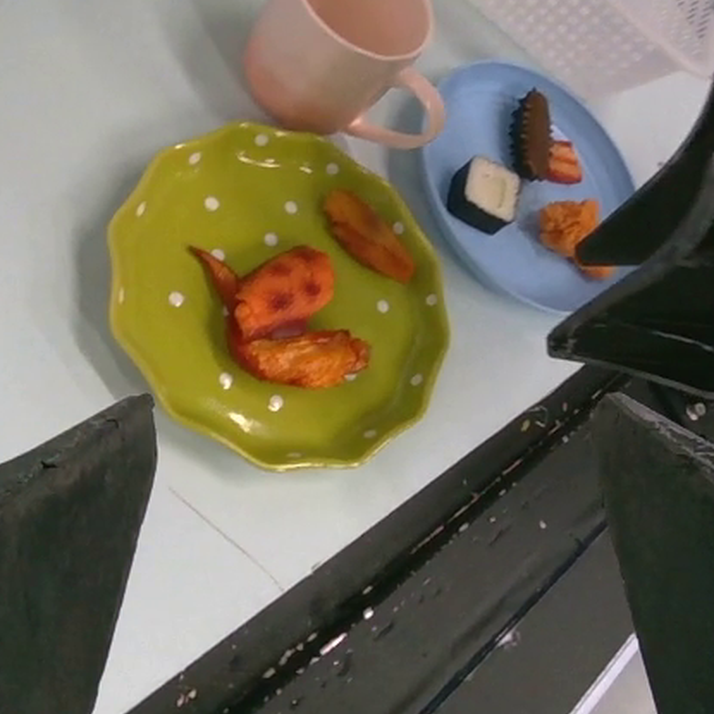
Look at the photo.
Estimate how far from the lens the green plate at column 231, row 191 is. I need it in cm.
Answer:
I'd estimate 41.0 cm.
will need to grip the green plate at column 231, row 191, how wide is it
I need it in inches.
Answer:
I'd say 7.5 in.
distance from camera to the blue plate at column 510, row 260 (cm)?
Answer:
Estimated at 50.6 cm.
